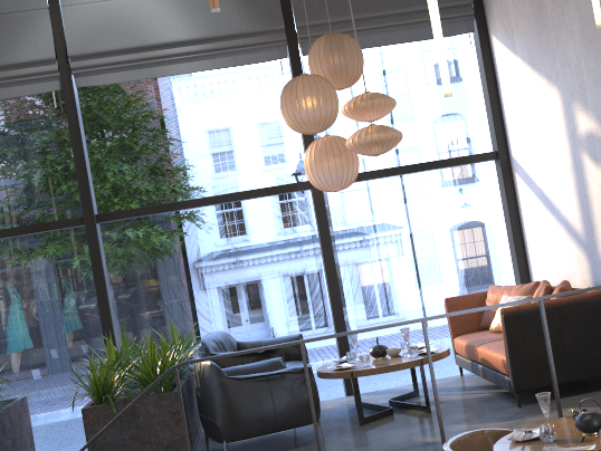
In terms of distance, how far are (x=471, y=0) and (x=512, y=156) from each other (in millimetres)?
1537

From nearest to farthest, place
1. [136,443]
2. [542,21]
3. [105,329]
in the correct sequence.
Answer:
[136,443] < [542,21] < [105,329]

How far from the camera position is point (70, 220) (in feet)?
30.1

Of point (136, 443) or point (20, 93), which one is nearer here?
point (136, 443)

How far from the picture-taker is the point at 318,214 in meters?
9.22

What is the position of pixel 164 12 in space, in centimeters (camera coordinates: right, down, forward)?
(-123, -195, 922)

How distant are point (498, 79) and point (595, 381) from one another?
313 centimetres

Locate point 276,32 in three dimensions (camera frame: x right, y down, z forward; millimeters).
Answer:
(-217, -1790, 9264)

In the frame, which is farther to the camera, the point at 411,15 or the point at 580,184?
the point at 411,15

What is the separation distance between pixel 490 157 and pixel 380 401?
102 inches

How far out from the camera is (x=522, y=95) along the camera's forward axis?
861cm

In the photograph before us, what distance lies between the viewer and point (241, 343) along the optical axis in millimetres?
9063

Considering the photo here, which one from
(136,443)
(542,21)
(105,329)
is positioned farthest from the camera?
(105,329)

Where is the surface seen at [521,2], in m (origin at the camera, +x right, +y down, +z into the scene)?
(1.86, -1.88, 8.22)

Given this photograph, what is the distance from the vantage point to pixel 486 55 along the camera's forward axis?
9358 millimetres

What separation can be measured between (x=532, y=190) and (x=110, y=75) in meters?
3.97

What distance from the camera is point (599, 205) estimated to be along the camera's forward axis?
23.4 ft

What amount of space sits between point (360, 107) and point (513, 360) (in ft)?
8.15

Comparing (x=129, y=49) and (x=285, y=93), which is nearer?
(x=285, y=93)

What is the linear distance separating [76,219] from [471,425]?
4241 mm

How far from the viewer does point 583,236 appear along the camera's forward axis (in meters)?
7.59

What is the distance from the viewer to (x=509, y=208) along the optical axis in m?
9.32

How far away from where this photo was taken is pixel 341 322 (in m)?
9.20
